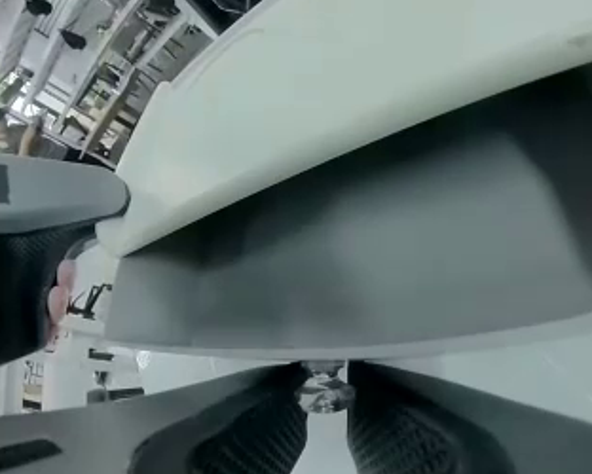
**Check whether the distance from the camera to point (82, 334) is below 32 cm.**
No.

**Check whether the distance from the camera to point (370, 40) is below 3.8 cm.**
No.

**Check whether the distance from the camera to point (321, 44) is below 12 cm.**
Yes.

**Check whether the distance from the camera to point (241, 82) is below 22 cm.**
Yes.

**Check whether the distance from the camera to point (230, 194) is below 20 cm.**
Yes.

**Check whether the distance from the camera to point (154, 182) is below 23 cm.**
Yes.

